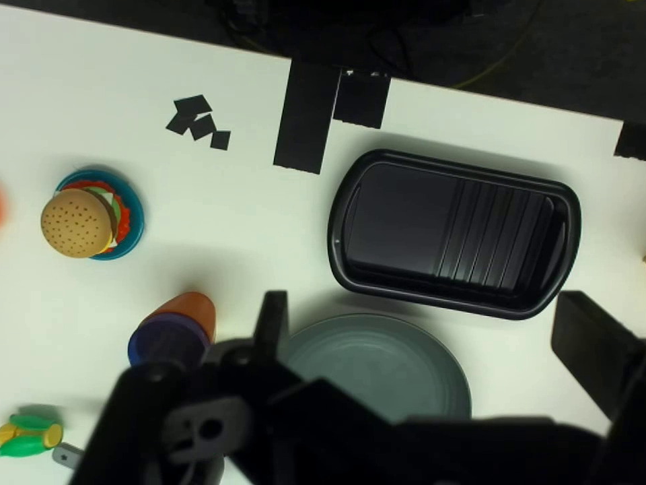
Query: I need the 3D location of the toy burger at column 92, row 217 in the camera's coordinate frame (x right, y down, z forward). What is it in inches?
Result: [-8.7, -1.0, 18.6]
